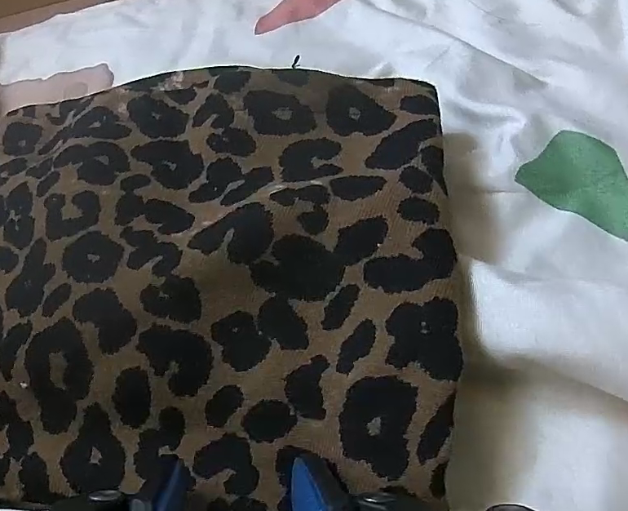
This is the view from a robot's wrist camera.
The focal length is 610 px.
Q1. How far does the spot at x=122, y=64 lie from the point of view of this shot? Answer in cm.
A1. About 39 centimetres.

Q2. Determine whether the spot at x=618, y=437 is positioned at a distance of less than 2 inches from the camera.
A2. Nope.

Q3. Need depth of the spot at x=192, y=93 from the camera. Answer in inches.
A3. About 10 inches.

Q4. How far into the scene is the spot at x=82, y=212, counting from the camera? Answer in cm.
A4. About 21 centimetres.

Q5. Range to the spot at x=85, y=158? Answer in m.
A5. About 0.24 metres.

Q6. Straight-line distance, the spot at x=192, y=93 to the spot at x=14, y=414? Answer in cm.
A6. About 15 centimetres.

